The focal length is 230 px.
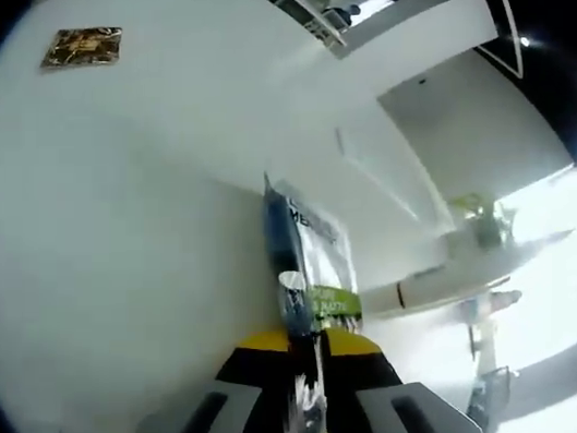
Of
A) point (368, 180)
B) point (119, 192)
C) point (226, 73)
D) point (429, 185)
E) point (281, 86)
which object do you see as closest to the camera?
point (119, 192)

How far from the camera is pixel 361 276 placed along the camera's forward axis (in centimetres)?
20.8

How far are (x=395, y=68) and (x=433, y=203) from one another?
76.27 inches

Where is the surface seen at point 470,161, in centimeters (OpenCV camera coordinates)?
(194.0, -61.8, 187.1)

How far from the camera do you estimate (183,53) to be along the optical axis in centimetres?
15.5

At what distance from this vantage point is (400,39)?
5.199 feet

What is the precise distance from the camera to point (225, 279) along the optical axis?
11.5 centimetres

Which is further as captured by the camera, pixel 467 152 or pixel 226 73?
pixel 467 152

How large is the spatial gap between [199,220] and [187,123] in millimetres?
69

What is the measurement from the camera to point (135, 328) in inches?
2.90

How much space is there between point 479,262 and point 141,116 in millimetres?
239

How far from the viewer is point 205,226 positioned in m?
0.120

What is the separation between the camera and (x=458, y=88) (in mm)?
2027

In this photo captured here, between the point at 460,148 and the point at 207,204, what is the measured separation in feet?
9.162

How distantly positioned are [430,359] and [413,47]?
8.555 feet

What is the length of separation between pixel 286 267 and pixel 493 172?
8.702 ft

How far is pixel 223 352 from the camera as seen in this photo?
0.095 meters

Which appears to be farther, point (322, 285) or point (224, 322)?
point (322, 285)

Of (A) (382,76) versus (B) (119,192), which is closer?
(B) (119,192)

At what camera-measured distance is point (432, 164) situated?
2211 mm

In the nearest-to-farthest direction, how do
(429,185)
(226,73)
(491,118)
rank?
(226,73)
(429,185)
(491,118)

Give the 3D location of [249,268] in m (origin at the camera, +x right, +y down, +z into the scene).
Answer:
(-0.023, 0.030, 0.128)

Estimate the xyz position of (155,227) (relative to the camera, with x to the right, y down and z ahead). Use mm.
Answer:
(-65, 5, 99)
